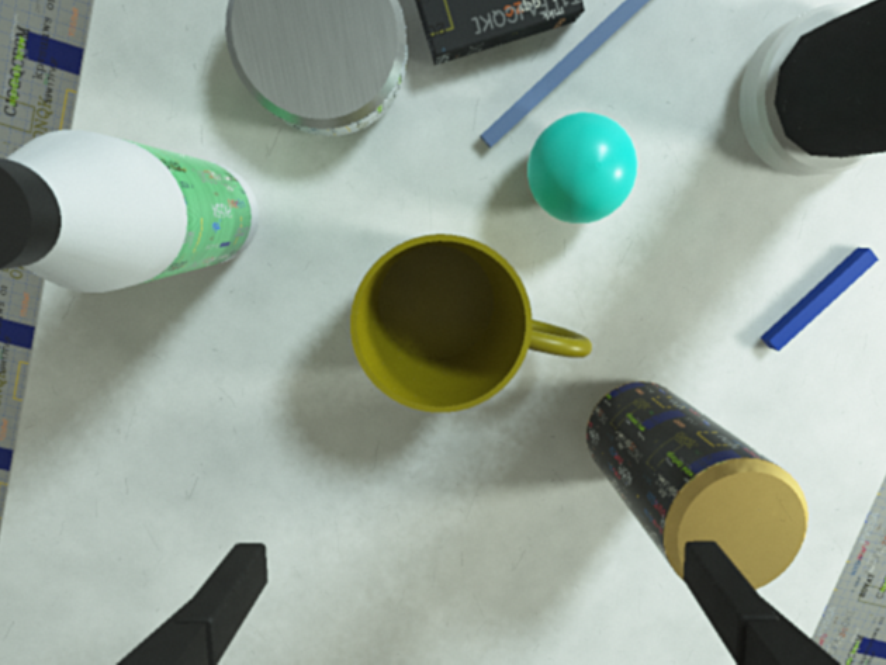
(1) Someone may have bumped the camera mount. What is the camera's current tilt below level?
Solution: 78 degrees
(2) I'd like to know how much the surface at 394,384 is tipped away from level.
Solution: 87 degrees
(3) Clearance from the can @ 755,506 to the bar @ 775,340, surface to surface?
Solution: 2.5 inches
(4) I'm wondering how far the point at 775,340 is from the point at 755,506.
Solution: 5.6 inches
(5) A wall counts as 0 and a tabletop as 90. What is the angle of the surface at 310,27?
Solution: 90 degrees
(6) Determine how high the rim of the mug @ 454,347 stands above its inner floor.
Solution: 2.7 inches
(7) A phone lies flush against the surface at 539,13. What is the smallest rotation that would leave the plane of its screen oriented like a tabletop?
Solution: 1 degree
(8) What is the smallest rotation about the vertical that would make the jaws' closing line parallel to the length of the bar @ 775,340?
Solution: 44 degrees
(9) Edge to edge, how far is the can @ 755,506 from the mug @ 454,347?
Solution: 1.7 inches
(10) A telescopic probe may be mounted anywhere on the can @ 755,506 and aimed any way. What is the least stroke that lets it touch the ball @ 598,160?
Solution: 4.1 inches
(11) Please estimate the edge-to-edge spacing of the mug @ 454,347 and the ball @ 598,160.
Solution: 1.5 inches
